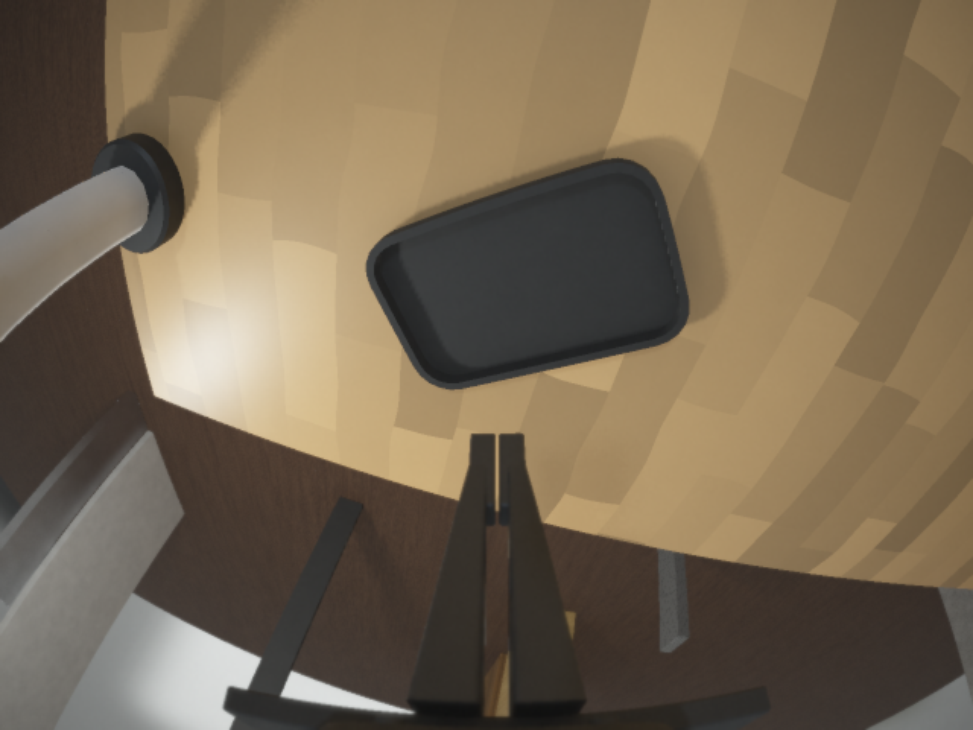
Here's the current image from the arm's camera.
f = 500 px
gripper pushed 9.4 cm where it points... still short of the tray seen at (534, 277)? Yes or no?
Yes

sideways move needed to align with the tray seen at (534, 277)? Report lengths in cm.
2.2 right

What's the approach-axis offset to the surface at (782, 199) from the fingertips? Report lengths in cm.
13.7

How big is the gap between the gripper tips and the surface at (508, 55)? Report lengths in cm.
19.2

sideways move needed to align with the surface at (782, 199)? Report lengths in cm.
15.5 right

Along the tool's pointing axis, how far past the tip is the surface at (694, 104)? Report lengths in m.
0.149

